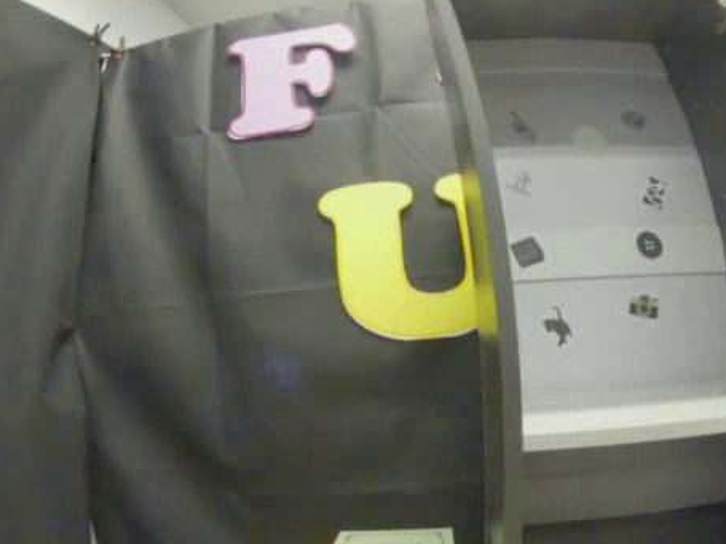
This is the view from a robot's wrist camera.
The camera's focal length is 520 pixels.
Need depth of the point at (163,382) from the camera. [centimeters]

Approx. 89.2 cm.

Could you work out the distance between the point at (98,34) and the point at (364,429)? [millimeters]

Approx. 1371 mm.

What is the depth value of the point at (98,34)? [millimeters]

Approx. 1170 mm.

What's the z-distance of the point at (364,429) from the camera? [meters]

Approx. 0.824 m.

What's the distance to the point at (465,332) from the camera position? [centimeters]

Approx. 82.4 cm.

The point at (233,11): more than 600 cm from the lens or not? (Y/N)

N.

